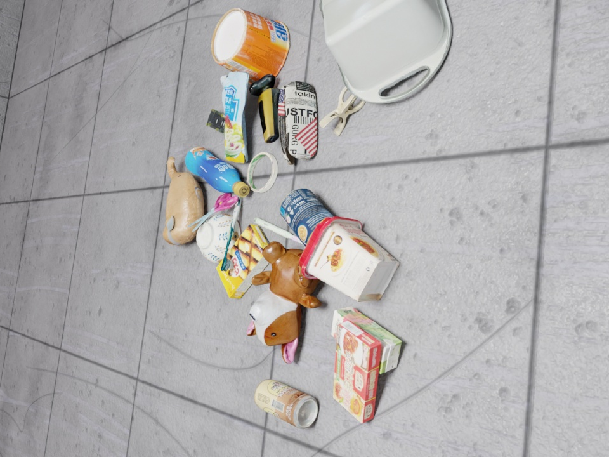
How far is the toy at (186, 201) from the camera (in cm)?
138.3
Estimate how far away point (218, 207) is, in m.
1.274
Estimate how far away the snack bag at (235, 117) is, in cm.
125.9
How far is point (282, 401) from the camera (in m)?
1.013
